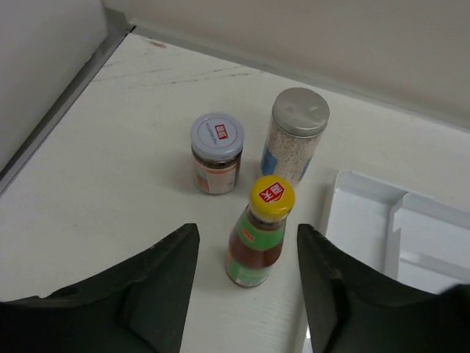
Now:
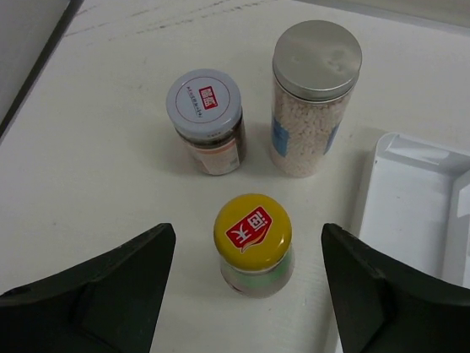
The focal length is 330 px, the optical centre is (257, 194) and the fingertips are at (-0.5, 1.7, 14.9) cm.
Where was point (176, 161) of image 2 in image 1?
[181, 182]
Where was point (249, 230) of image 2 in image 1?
[271, 194]
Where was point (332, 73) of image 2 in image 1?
[311, 120]
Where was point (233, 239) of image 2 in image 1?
[263, 198]
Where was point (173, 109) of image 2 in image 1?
[195, 136]
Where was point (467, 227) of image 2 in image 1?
[399, 238]
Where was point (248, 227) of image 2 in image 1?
[271, 192]
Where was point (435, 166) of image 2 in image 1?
[377, 197]
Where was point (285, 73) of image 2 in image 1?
[281, 115]
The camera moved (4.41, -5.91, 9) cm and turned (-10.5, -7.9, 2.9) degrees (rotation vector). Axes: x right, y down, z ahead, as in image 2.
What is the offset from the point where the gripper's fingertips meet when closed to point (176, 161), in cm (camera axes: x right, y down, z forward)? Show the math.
In image 1: (181, 182)
Lens distortion: small
Corrected for the turn = (181, 182) rotated by (10.5, 7.9, -2.9) degrees = (225, 124)
Parallax in x = 225 - 176 = 49 px
Pixels from centre = 225 - 257 = -32 px
Depth = (focal length * move right - pixels from centre * move ahead) / parallax = (330 * 4.41 - (-32) * 9) / 49 = (1455.3 - (-288)) / 49 = 1743.3 / 49 = 35.6 cm
Right of the camera = (x - centre x) * depth / focal length = (176 - 257) * 35.6 / 330 = -8.7 cm
Down from the camera = (y - centre y) * depth / focal length = (161 - 194) * 35.6 / 330 = -3.6 cm
Offset = (right, down, depth) - fingertips = (-8.7, -3.6, 35.6) - (-0.5, 1.7, 14.9) = (-8.2, -5.3, 20.7) cm
Between the fingers? no
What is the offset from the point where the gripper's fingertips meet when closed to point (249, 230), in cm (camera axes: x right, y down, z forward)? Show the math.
In image 1: (271, 194)
Lens distortion: small
Corrected for the turn = (271, 194) rotated by (10.5, 7.9, -2.9) degrees = (316, 130)
Parallax in y = 130 - 230 = -100 px
Pixels from centre = 130 - 194 = -64 px
Depth = (focal length * move down - pixels from centre * move ahead) / parallax = (330 * (-5.91) - (-64) * 9) / (-100) = (-1950.3 - (-576)) / (-100) = -1374.3 / (-100) = 13.7 cm
Right of the camera = (x - centre x) * depth / focal length = (249 - 257) * 13.7 / 330 = -0.3 cm
Down from the camera = (y - centre y) * depth / focal length = (230 - 194) * 13.7 / 330 = 1.5 cm
Offset = (right, down, depth) - fingertips = (-0.3, 1.5, 13.7) - (-0.5, 1.7, 14.9) = (0.2, -0.2, -1.2) cm
Between the fingers? maybe
